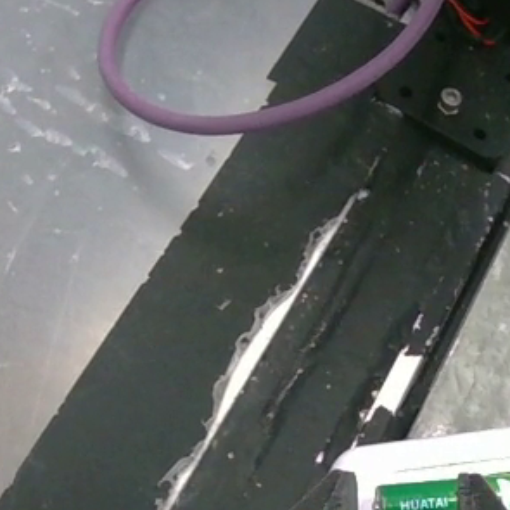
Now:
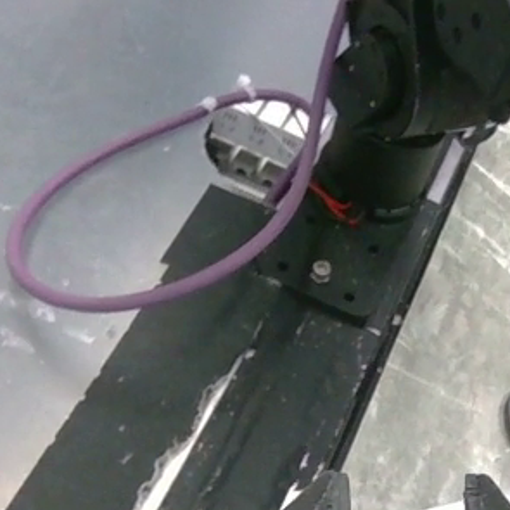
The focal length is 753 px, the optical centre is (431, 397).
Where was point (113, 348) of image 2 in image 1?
[212, 177]
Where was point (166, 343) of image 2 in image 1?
[271, 175]
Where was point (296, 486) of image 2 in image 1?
[407, 350]
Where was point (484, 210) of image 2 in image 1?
out of view
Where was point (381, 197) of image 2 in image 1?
out of view
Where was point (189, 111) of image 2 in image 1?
out of view
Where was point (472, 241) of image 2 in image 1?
out of view
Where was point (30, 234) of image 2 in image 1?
[123, 36]
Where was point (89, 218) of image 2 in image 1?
[188, 21]
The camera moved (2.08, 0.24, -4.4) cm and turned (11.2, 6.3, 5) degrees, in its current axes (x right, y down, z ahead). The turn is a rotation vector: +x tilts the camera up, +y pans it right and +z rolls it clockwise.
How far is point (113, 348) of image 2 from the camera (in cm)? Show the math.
Same point in image 1: (212, 177)
Lens distortion: small
With the camera's turn undone = (212, 177) rotated by (-11.2, -6.3, -5) degrees = (116, 348)
Disparity in x = 116 - 113 = 3 px, too small to triangulate
Estimated depth: about 36.8 cm
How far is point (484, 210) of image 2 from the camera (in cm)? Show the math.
Same point in image 1: out of view, so can't triangulate
Estimated depth: about 50.2 cm
